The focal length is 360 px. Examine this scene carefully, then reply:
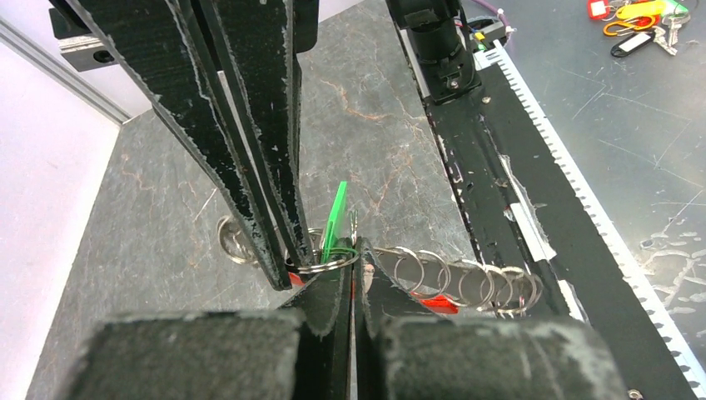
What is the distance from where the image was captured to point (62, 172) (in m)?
0.75

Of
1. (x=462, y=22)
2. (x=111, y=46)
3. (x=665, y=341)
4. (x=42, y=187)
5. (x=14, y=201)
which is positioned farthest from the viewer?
(x=42, y=187)

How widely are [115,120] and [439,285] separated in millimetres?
1013

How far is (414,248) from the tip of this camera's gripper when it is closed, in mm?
279

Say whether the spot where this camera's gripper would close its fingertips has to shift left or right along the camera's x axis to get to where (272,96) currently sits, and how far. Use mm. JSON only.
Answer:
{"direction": "left", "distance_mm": 17}

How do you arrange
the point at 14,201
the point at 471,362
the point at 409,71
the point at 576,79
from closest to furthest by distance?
the point at 471,362 < the point at 576,79 < the point at 409,71 < the point at 14,201

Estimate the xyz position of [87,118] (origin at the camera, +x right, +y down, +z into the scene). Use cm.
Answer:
(-64.3, -19.5, 84.2)

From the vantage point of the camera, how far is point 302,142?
58.6cm

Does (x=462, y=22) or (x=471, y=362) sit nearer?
(x=471, y=362)

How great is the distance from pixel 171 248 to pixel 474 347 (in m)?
0.64

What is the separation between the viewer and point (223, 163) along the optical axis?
0.263 ft

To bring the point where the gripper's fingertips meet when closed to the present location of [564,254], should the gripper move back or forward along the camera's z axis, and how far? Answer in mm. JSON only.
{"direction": "forward", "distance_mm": 199}

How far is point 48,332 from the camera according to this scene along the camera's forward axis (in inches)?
23.77

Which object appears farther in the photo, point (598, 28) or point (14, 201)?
point (14, 201)

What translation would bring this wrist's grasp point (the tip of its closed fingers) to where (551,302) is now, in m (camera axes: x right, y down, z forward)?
(0.182, 0.076, 0.184)

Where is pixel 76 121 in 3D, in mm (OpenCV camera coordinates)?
(-645, -183, 813)

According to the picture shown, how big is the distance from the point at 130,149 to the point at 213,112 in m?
0.89

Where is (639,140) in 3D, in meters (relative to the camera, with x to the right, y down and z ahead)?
(0.295, -0.064, 0.373)

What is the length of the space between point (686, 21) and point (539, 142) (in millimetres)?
222

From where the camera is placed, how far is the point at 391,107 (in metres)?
0.55

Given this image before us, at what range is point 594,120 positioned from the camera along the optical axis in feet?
1.33

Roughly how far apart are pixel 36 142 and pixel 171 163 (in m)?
0.28

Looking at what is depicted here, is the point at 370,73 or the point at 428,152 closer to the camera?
the point at 428,152

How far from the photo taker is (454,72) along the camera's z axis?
1.661 feet

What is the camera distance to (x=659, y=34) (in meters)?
0.42

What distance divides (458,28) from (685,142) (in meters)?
0.34

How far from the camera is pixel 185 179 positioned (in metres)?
0.66
